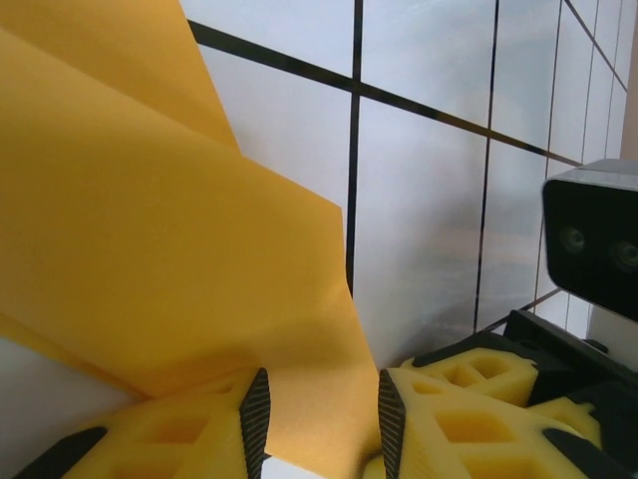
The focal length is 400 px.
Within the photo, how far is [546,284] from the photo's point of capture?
0.286m

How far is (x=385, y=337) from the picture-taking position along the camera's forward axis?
13.9 centimetres

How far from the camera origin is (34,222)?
0.199 feet

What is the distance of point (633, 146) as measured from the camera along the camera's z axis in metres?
0.496

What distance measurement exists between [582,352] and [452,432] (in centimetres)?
9.1

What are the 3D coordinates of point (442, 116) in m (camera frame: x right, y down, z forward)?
(0.049, -0.049, 0.154)

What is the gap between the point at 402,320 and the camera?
0.147m

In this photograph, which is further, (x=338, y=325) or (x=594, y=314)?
(x=594, y=314)

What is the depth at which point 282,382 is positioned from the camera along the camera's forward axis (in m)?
0.099

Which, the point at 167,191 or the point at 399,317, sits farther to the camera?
the point at 399,317

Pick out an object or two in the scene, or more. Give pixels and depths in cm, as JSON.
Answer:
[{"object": "paper", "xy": [150, 249], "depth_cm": 7.2}]

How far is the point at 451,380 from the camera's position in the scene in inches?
5.29

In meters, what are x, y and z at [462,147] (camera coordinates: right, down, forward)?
(0.062, -0.040, 0.168)

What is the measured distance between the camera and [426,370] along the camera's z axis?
13.5 cm

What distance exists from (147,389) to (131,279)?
2.3 cm

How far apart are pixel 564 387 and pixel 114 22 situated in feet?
0.521

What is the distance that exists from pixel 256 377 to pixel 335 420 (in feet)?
0.133

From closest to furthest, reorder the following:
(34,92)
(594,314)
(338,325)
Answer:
1. (34,92)
2. (338,325)
3. (594,314)
